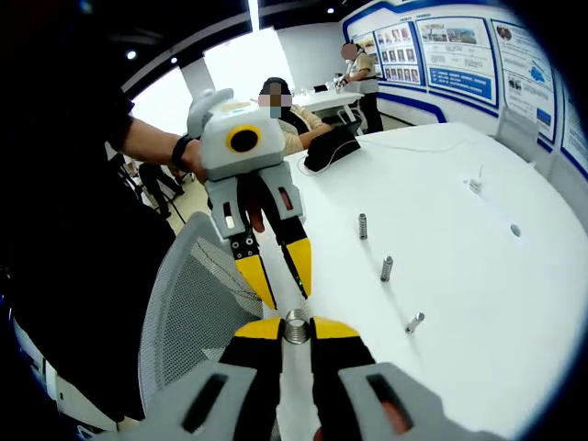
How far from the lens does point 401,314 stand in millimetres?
243

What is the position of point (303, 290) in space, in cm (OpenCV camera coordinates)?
(0.5, 5.1, 15.0)

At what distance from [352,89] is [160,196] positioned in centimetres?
308.9

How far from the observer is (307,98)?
7.406 ft

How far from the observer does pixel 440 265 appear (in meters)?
0.273

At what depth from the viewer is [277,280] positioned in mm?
354

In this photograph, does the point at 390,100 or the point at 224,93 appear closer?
the point at 224,93

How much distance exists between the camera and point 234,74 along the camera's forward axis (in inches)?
120.63

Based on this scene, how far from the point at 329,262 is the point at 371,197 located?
0.694 ft

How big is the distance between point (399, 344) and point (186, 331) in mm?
314

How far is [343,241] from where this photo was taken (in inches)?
14.97

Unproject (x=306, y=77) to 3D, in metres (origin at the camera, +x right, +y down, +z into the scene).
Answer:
(0.194, -3.372, 3.395)

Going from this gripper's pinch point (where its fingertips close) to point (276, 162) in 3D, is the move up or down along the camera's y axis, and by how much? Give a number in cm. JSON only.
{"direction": "up", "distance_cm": 12.5}

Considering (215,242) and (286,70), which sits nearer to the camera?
(215,242)

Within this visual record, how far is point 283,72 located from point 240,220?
460.1cm

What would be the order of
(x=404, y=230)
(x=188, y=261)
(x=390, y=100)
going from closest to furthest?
1. (x=188, y=261)
2. (x=404, y=230)
3. (x=390, y=100)

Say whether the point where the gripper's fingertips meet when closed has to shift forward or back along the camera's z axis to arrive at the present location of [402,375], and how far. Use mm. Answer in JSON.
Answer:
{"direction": "back", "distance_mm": 80}

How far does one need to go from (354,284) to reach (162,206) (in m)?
3.098

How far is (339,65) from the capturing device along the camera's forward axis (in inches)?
127.00

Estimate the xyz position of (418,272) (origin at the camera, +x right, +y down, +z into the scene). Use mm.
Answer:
(208, 78, 281)

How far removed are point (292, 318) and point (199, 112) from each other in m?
0.172

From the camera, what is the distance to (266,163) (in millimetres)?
173

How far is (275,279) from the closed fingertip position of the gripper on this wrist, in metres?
0.239

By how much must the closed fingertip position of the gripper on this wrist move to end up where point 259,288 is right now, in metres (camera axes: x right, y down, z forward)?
(-0.034, -0.015, 0.017)

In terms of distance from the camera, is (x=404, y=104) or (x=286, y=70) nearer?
(x=404, y=104)

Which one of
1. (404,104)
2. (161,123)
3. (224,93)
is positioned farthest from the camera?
(161,123)

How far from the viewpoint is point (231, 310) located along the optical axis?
0.320 meters
